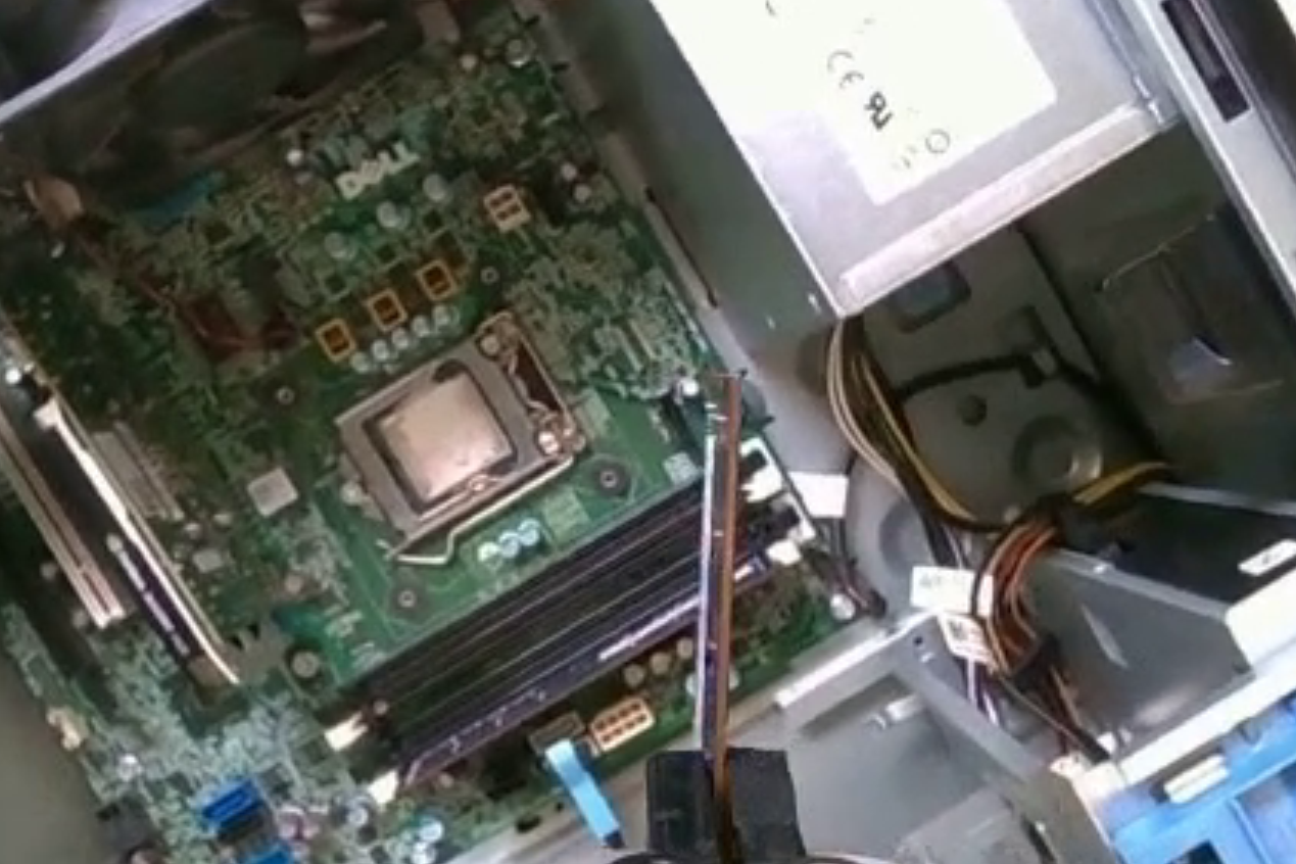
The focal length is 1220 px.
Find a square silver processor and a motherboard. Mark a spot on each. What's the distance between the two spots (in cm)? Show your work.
Square silver processor: at (451, 439), depth ≈ 38.2 cm
Motherboard: at (301, 454), depth ≈ 38.7 cm
Difference in the image plane ≈ 4.9 cm
Depth difference = 38.7 − 38.2 = 0.5 cm
Straight-line distance = √(difference in the image plane² + depth difference²) = √(4.9² + 0.5²) = 4.9 cm
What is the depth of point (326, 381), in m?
0.385
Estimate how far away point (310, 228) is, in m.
0.384
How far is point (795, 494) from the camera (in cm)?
39.1
